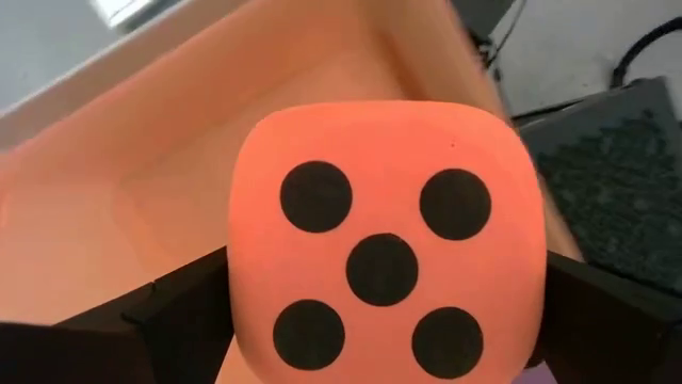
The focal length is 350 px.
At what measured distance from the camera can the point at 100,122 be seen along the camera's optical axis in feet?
0.39

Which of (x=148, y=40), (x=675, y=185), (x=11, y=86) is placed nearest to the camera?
(x=148, y=40)

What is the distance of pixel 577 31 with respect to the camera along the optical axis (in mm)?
991

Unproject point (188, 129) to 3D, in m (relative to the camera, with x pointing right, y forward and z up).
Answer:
(-0.073, 0.162, 0.031)

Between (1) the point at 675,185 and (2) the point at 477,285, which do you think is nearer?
(2) the point at 477,285

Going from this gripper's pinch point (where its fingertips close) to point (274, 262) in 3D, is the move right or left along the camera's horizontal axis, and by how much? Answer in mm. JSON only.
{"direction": "left", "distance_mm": 26}

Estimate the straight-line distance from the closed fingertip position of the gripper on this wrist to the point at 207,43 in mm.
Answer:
87

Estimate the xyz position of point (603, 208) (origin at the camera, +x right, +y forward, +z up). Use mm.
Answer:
(353, 460, -19)

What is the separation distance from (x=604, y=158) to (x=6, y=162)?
1.891 feet

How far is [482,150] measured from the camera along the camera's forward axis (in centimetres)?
7.7

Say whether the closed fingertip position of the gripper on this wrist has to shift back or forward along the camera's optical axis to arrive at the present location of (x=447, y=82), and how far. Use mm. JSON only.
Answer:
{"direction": "forward", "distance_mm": 21}

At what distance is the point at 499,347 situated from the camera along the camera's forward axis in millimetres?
79

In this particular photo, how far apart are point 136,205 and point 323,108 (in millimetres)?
147

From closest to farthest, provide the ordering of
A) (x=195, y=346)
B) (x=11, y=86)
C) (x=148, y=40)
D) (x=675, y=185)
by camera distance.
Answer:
(x=195, y=346)
(x=148, y=40)
(x=11, y=86)
(x=675, y=185)

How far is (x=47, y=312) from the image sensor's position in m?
0.18

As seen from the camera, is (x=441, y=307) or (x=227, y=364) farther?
(x=227, y=364)

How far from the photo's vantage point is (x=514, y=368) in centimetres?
7.9

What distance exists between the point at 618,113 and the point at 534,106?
613 mm

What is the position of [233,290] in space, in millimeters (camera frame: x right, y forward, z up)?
(-26, 81, -23)

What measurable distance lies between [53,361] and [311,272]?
0.05m

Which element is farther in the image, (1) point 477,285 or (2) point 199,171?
(2) point 199,171

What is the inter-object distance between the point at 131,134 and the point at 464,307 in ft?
0.45

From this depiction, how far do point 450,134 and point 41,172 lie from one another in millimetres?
145

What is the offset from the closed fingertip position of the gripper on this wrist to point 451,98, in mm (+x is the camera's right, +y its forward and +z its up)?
(32, 24, 56)

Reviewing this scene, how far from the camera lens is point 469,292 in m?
0.08

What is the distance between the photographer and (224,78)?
138 millimetres

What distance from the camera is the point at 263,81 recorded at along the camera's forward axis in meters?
0.16
